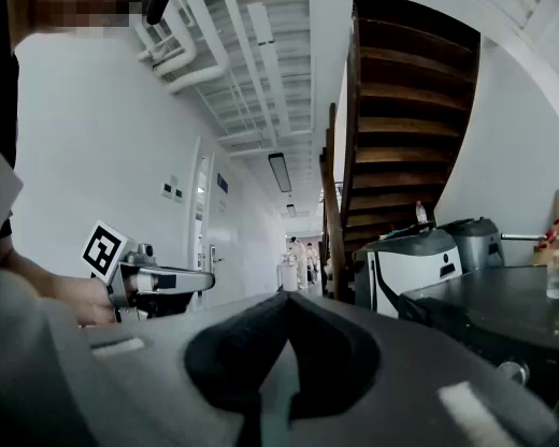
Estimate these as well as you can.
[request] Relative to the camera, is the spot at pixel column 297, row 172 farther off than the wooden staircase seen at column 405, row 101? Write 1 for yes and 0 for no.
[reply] 1
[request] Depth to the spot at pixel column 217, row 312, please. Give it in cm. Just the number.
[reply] 7.6
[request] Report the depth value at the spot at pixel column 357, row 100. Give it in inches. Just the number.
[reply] 36.3
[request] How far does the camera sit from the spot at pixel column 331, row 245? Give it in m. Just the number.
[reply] 1.922
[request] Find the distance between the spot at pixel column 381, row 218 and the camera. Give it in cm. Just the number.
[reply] 184.2
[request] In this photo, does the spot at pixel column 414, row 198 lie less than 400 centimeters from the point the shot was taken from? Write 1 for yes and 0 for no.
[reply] 1
